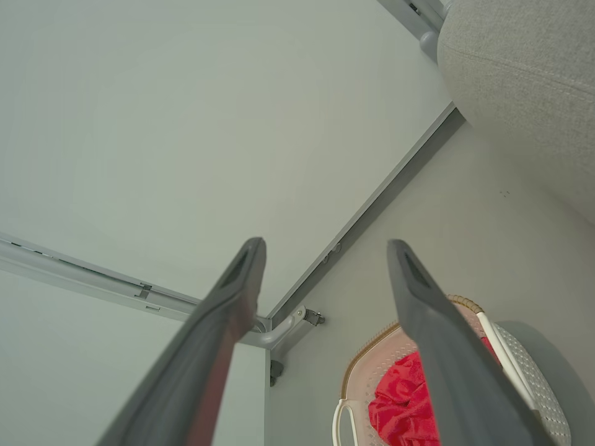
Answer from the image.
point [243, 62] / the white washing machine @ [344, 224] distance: Not in frame.
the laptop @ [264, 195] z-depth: Not visible.
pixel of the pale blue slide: No pale blue slide in view.
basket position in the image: [377, 352]
